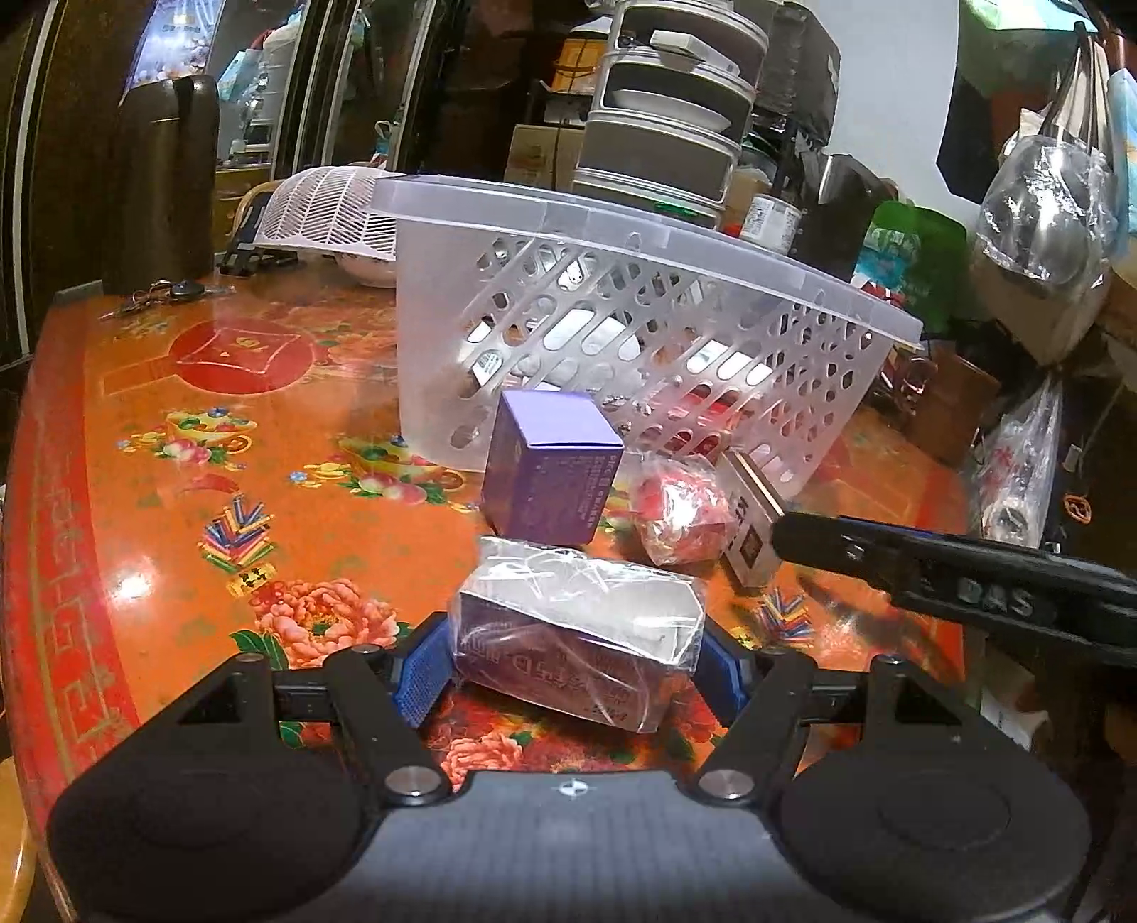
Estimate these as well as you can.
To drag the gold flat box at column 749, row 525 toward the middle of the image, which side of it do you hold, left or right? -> left
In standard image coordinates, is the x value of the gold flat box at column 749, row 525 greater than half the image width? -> yes
